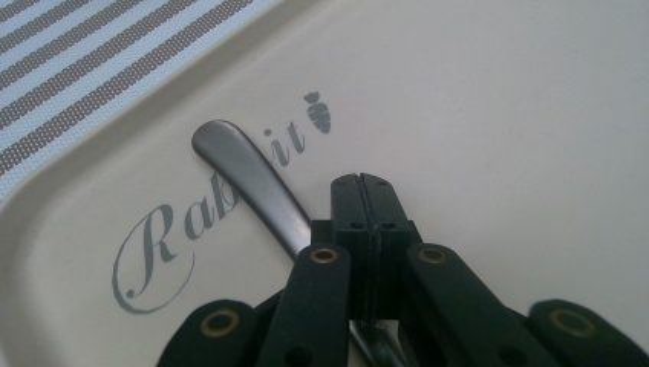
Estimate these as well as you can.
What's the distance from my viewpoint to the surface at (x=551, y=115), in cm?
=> around 12.2 cm
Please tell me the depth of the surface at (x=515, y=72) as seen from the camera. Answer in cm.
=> around 13.0 cm
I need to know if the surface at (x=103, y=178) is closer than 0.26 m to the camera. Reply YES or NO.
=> YES
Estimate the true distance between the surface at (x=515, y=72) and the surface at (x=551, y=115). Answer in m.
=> around 0.022 m
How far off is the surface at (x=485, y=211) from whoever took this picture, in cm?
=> around 11.0 cm
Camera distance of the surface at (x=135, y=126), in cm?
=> around 13.0 cm
